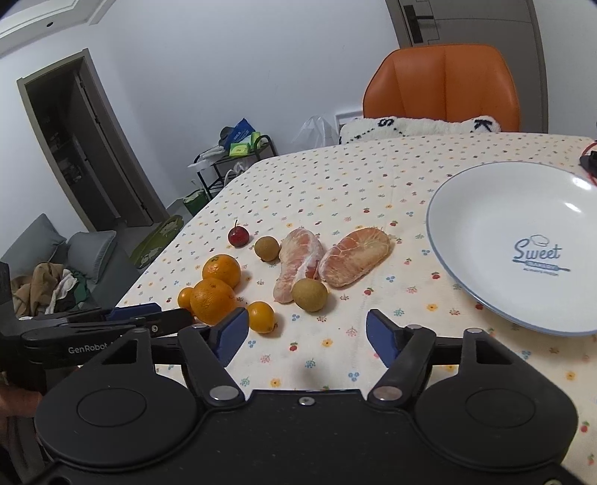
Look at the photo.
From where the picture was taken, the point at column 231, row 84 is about 168 cm away.
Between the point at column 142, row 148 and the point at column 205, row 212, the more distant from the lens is the point at column 142, row 148.
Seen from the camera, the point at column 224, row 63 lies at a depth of 157 cm.
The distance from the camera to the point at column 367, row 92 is 75 cm.
